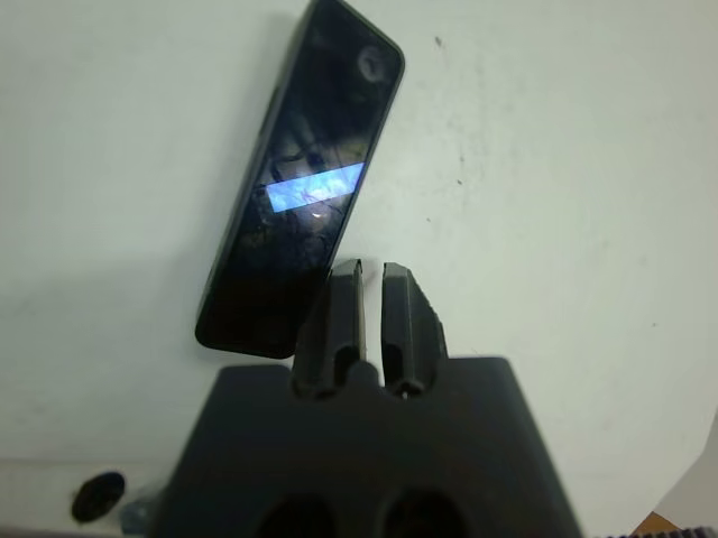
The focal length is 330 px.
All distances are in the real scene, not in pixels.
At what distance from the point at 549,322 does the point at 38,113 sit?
8.07 inches

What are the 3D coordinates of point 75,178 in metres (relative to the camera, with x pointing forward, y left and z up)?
(0.072, 0.065, 0.024)

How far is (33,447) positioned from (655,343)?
0.35 m

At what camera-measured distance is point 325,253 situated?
0.340 feet

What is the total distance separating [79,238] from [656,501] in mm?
634

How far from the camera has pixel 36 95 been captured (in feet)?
0.21

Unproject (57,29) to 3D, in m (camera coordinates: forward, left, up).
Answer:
(0.064, 0.064, 0.053)

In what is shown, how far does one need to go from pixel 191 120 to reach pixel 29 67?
0.03m

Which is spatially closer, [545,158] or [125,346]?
[125,346]

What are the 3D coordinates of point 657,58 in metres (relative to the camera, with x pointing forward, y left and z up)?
(0.160, -0.144, 0.115)

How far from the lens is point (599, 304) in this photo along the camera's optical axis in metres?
0.20

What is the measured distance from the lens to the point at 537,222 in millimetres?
150

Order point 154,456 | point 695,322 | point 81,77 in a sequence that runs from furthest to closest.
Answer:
point 695,322 → point 154,456 → point 81,77

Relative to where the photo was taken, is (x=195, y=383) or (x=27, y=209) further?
(x=195, y=383)

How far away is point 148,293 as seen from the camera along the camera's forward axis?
84 mm

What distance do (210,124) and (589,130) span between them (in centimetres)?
15.7

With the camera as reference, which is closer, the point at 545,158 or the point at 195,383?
the point at 195,383

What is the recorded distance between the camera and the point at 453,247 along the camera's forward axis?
5.15 inches

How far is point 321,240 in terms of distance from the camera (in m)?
0.10

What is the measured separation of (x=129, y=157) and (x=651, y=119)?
0.758 ft

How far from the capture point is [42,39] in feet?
0.21

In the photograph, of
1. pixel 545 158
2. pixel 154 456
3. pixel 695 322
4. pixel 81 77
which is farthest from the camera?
pixel 695 322

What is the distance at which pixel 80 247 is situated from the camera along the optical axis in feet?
0.25
